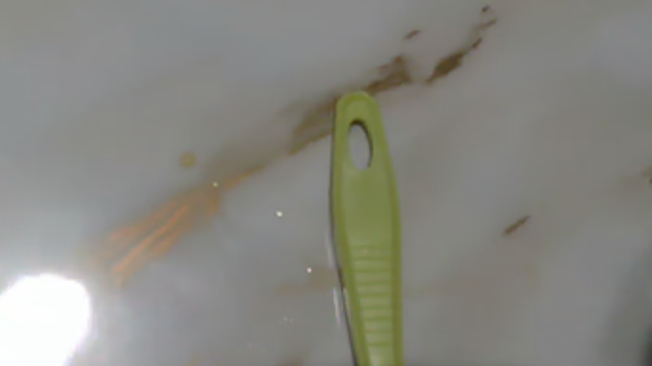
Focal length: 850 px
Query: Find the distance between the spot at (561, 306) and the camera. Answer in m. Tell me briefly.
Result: It's roughly 0.231 m from the lens.
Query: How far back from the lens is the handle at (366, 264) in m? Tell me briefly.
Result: Its depth is about 0.214 m.
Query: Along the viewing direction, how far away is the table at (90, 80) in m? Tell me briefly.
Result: 0.217 m or so.
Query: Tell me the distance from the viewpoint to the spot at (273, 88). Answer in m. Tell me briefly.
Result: Roughly 0.228 m.
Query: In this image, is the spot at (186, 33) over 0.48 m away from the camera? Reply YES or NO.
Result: NO
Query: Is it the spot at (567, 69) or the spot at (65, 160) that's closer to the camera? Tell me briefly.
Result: Closer: the spot at (65, 160)
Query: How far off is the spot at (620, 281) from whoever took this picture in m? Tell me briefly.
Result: Somewhere near 0.235 m.
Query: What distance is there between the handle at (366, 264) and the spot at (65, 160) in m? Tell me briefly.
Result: About 0.080 m apart.
